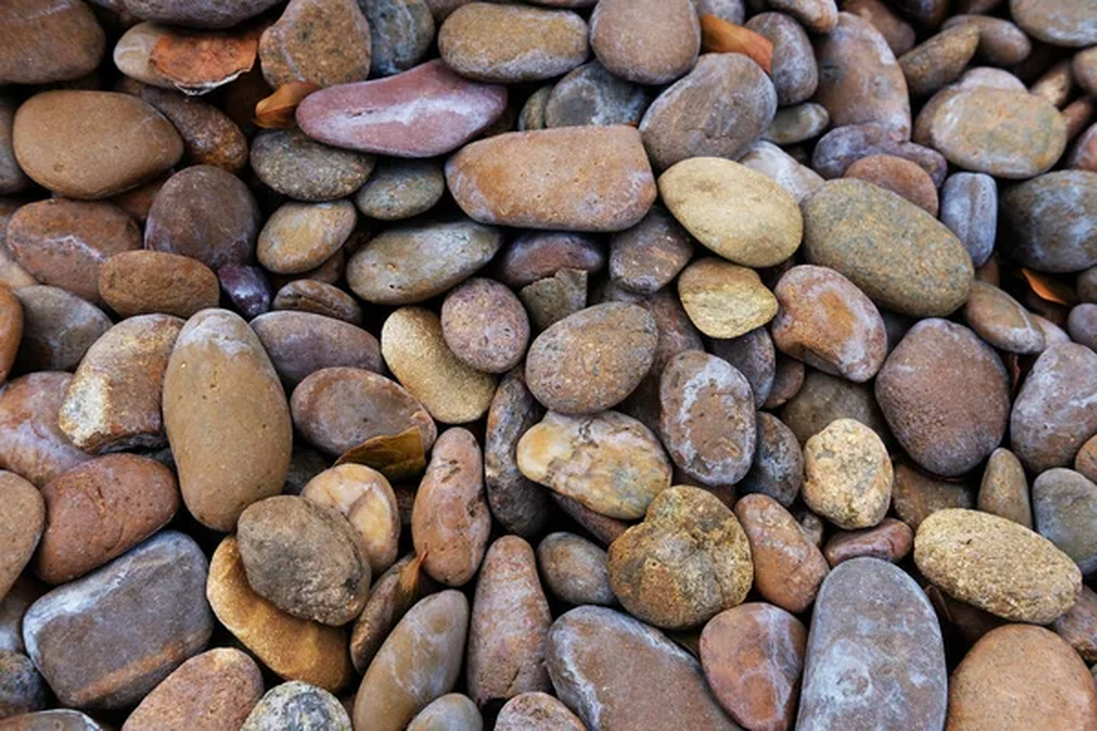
Q: open gripper how much for the pebble @ (207,428)? A rough figure will do.
A: 4 cm
Q: In this picture, how far from the camera is the pebble @ (207,428)? A rough figure will do.
A: 41 cm
Q: Sanity check: how long is the pebble @ (207,428) really? A rough figure will do.
A: 8 cm
